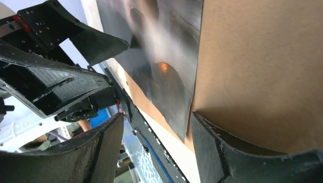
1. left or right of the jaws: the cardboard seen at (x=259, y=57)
The answer is right.
